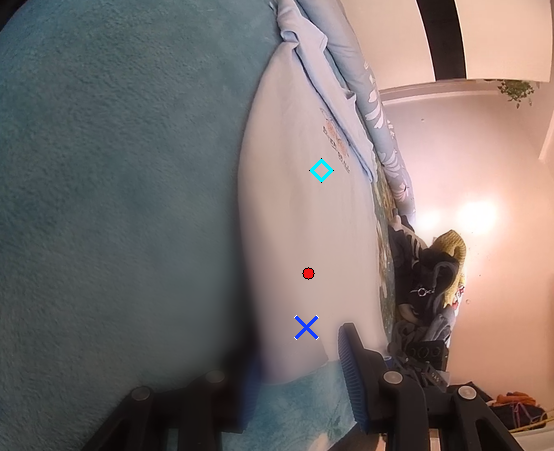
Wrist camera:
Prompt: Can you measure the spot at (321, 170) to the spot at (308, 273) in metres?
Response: 0.114

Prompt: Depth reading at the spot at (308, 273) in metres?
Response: 0.177

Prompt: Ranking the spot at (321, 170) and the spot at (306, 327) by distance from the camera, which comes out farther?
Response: spot at (321, 170)

